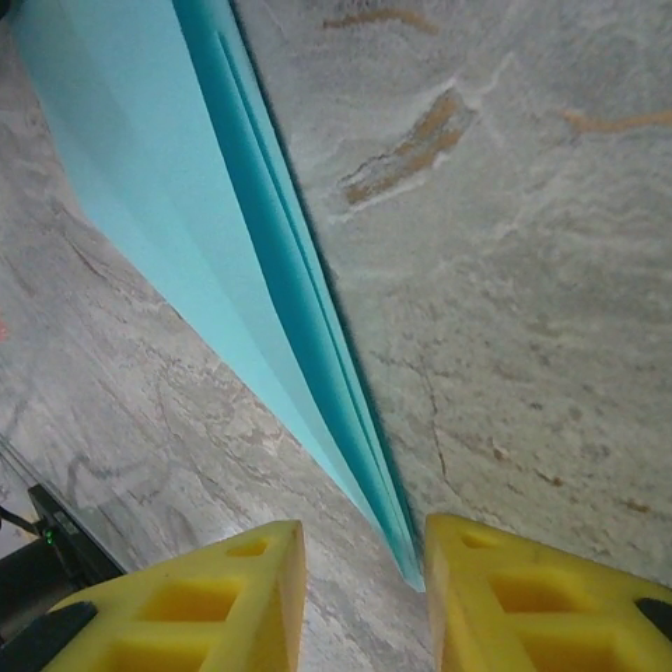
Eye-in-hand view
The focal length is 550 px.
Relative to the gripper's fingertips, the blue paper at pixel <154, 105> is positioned 42 millimeters left, 67 millimeters up and 48 millimeters forward.
